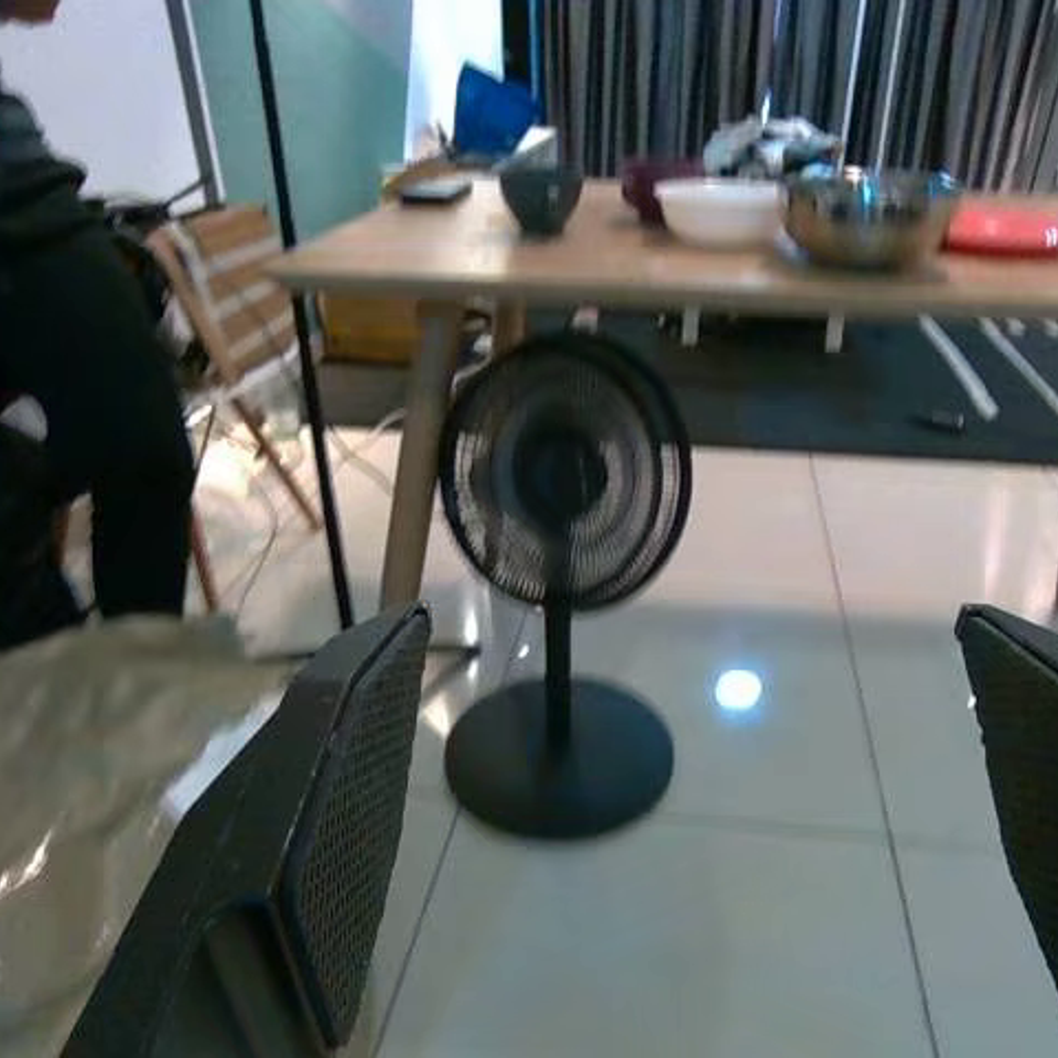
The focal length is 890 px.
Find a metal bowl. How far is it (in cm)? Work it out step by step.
Position in the image: (854, 219)
Edge pixels: (785, 213), (947, 223)
Apparent size = sqrt((947 - 785)^2 + (223 - 213)^2) = 162 px
Real size: about 14.9 cm
Depth = focal length * real size / apparent size = 890 * 14.9 / 162 = 81.9 cm
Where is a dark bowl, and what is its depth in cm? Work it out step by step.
Position in the image: (541, 192)
Edge pixels: (505, 201), (576, 201)
Apparent size = 576 - 505 = 71 px
Real size: about 7.2 cm
Depth = focal length * real size / apparent size = 890 * 7.2 / 71 = 90.3 cm
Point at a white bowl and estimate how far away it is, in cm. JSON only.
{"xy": [721, 214], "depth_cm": 88.8}
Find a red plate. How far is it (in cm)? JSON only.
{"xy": [1010, 232], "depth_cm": 91.8}
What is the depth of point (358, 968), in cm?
7.8
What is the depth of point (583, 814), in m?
1.057
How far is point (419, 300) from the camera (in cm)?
85.0
